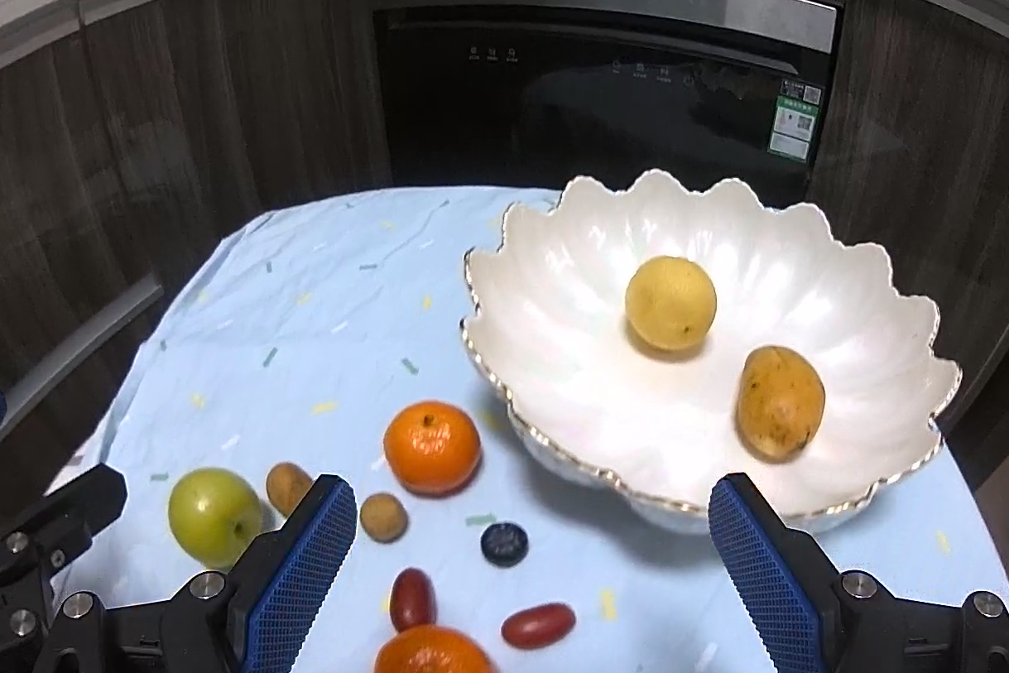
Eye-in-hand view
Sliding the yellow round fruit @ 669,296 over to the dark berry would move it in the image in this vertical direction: down.
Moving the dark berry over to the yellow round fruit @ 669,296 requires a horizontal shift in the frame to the right.
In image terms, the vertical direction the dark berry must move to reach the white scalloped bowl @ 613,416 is up.
